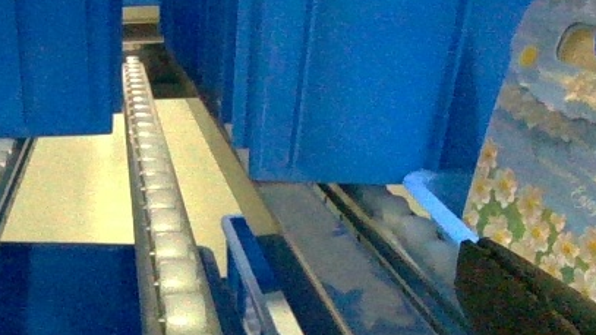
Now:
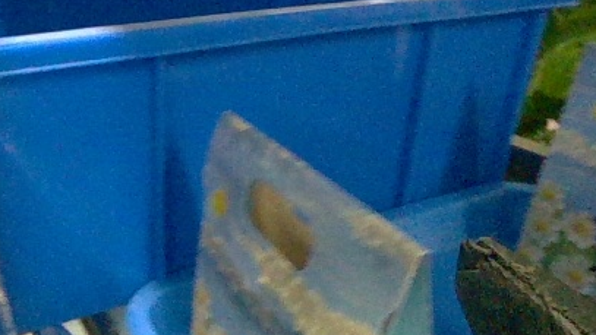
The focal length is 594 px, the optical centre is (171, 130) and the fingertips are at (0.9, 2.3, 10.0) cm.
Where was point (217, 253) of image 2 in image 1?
[516, 105]
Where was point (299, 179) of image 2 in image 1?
out of view
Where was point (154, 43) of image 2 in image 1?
out of view
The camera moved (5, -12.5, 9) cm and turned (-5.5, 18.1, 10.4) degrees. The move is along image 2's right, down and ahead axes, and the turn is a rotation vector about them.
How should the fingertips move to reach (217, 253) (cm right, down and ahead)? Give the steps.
Match in image 1: (516, 105)
Lens distortion: small
Without the rotation = (516, 105) rotated by (5.5, -18.1, -10.4) degrees = (288, 14)
Shift in y = 14 − 253 = -239 px
Pixels from centre = 14 − 130 = -116 px
Depth = (focal length × move down − pixels from centre × move ahead) ÷ shift = (594 × (-12.5) − (-116) × 9) ÷ (-239) = (-7425 − (-1044)) ÷ (-239) = -6381 ÷ (-239) = 26.7 cm
Right of the camera = (x − centre x) × depth ÷ focal length = (217 − 171) × 26.7 ÷ 594 = 2.1 cm
Down from the camera = (y − centre y) × depth ÷ focal length = (253 − 130) × 26.7 ÷ 594 = 5.5 cm
From the fingertips = (right, down, depth) − fingertips = (2.1, 5.5, 26.7) − (0.9, 2.3, 10.0) = (1.2, 3.2, 16.7) cm
If I closed now, would that point be between the fingertips? no
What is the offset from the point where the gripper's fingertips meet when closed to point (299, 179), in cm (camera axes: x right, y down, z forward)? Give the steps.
Match in image 1: out of view, so can't triangulate
Estimated depth ≈ 20.7 cm
Right of the camera = (x − centre x) × depth ÷ focal length = (299 − 171) × 20.7 ÷ 594 = 4.5 cm
Down from the camera = (y − centre y) × depth ÷ focal length = (179 − 130) × 20.7 ÷ 594 = 1.7 cm
From the fingertips = (right, down, depth) − fingertips = (4.5, 1.7, 20.7) − (0.9, 2.3, 10.0) = (3.6, -0.6, 10.7) cm
If I closed now, would that point be between the fingertips? no
